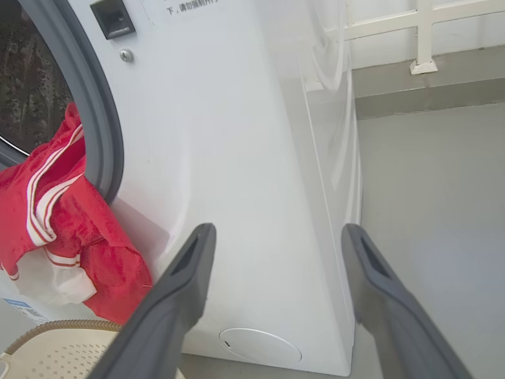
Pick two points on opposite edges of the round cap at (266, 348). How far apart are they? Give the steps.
Real span: about 9.9 cm
Edges: (219, 339), (301, 355)
Span in pixels = sqrt((301 - 219)^2 + (355 - 339)^2) = 84 px
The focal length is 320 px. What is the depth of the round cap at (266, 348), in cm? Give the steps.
Distance from the camera = focal length * real span / span in pixels = 320 * 9.9 / 84 = 37.7 cm
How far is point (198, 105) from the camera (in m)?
0.176
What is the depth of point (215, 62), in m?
0.157
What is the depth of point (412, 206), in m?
0.581
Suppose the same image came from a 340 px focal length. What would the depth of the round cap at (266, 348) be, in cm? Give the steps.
Distance from the camera = focal length * real span / span in pixels = 340 * 9.9 / 84 = 40.1 cm
